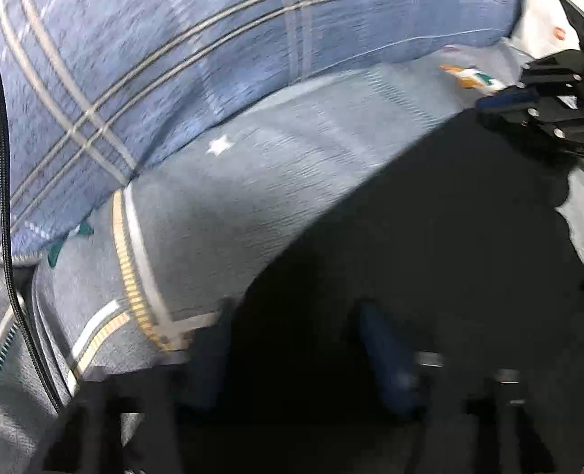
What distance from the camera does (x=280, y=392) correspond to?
0.322 ft

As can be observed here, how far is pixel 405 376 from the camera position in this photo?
0.216 feet

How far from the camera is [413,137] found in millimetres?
169

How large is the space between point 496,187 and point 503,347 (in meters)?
0.095

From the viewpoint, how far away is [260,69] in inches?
6.98

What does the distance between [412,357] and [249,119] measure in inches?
6.71

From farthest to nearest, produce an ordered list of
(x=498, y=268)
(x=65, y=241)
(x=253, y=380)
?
(x=65, y=241)
(x=498, y=268)
(x=253, y=380)

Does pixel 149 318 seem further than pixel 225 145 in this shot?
No

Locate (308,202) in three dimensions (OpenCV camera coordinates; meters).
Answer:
(0.009, -0.018, 0.147)

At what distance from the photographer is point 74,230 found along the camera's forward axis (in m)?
0.151

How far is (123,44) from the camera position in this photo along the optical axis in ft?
0.340

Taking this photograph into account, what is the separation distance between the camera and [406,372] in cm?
6.7

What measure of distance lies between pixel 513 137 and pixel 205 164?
0.227 meters

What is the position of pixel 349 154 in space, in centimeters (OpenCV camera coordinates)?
(3.4, -5.0, 16.0)

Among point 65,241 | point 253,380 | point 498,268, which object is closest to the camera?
point 253,380

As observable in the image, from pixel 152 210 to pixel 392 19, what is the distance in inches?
11.26

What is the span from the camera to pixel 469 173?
145 mm

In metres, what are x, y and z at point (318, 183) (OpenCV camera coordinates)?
(0.015, -0.030, 0.151)

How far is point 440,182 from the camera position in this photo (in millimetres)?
146

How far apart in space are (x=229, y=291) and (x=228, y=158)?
8.4 cm

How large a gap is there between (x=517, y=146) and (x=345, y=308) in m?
0.183
